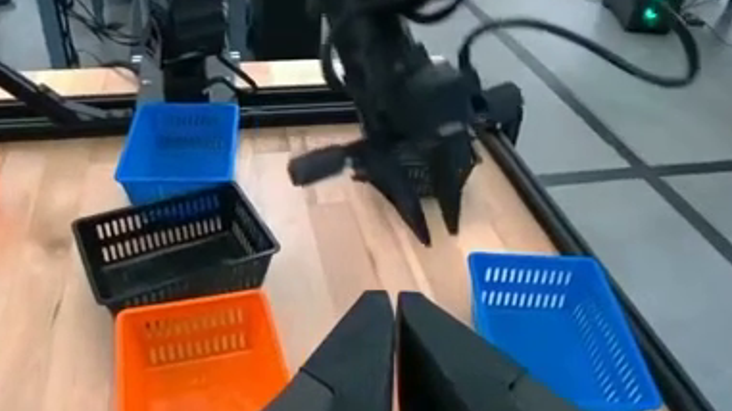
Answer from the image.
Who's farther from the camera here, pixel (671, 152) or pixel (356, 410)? Pixel (671, 152)
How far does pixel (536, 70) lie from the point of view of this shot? 125.7 inches
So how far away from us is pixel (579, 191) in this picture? 93.2 inches
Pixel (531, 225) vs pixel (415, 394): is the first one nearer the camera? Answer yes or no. No
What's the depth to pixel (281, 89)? 33.7 inches
